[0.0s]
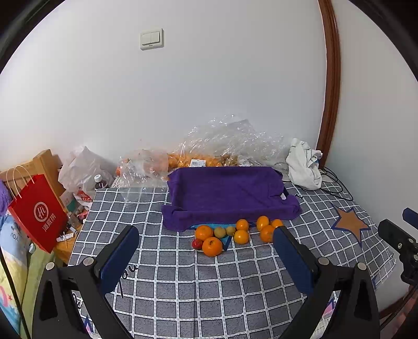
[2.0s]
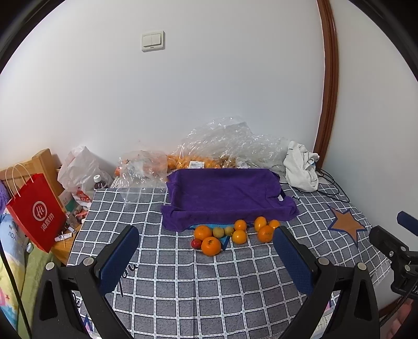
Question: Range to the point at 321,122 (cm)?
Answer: 62.1 cm

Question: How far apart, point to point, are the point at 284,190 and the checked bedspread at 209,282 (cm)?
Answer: 39.7 cm

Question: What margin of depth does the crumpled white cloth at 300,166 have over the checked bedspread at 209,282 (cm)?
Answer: 24.1 cm

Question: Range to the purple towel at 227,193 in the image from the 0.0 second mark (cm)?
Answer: 47.8 cm

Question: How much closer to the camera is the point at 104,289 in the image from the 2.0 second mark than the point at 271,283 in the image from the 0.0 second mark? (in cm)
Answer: 20.0 cm

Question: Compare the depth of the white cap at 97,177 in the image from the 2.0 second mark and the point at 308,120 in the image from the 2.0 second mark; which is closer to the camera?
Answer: the white cap at 97,177 in the image from the 2.0 second mark

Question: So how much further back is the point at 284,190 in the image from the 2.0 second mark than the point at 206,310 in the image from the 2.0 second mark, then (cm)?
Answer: 29.2 cm

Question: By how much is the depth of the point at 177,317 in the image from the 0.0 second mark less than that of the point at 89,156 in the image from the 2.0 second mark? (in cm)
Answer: 30.4 cm

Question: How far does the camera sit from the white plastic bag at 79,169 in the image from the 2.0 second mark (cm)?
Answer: 47.4 cm

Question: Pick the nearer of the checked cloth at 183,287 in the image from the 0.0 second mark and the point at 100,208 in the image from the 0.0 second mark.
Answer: the checked cloth at 183,287 in the image from the 0.0 second mark

